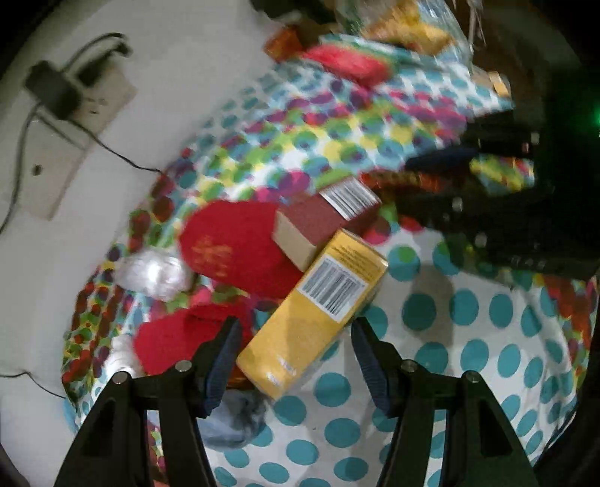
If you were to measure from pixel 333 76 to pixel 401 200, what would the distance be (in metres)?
0.179

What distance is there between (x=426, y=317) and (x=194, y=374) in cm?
13.4

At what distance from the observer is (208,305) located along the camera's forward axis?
140mm

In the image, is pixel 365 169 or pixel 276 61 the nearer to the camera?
pixel 365 169

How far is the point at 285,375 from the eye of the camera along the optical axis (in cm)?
9.6

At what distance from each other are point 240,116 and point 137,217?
178 mm

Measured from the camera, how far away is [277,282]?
139 millimetres

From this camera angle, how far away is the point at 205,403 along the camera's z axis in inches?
2.40

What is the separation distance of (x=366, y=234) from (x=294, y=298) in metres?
0.079

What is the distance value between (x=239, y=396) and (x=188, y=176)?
0.212m

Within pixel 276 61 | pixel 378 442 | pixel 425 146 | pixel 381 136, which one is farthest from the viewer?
pixel 276 61

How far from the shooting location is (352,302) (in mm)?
98

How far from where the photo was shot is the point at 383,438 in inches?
4.31

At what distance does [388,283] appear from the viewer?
0.142 m

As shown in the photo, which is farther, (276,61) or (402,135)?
(276,61)

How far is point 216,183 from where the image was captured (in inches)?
8.45

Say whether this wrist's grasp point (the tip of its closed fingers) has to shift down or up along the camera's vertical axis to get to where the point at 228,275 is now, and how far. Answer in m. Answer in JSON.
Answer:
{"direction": "up", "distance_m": 0.024}

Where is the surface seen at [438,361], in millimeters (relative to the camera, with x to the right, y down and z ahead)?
(91, 66, 116)

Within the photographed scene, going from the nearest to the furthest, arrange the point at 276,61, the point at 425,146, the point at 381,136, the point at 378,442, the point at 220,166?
the point at 378,442
the point at 425,146
the point at 381,136
the point at 220,166
the point at 276,61

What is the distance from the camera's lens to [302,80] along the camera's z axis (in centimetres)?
23.4

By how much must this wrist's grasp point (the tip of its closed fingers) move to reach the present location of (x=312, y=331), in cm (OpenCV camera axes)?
(0.7, -0.2, -3.1)

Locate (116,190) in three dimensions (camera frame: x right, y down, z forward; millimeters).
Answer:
(-210, -78, 199)

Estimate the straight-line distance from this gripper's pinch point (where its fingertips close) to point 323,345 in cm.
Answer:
3.7

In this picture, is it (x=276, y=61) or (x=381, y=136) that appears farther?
(x=276, y=61)

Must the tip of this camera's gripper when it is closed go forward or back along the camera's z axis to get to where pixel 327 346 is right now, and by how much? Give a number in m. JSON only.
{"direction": "back", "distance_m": 0.029}

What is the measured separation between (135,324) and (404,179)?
285mm

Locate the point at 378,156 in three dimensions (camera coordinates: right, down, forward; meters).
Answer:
(0.069, -0.085, 0.171)
